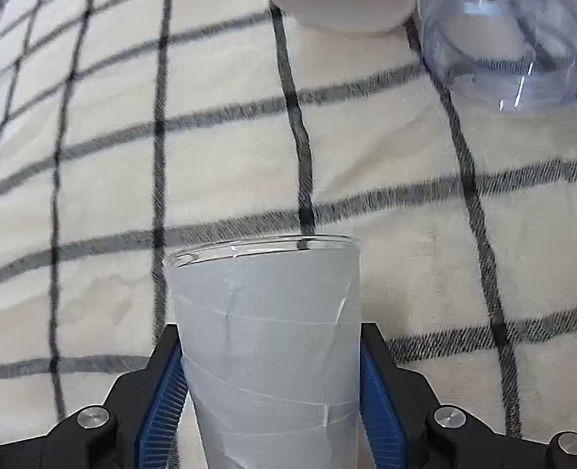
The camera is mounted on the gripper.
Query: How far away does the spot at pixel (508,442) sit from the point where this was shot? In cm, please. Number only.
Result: 7.2
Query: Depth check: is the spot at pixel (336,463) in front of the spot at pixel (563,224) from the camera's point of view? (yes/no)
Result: Yes.
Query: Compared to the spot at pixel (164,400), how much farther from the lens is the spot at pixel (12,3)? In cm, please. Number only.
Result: 18.2
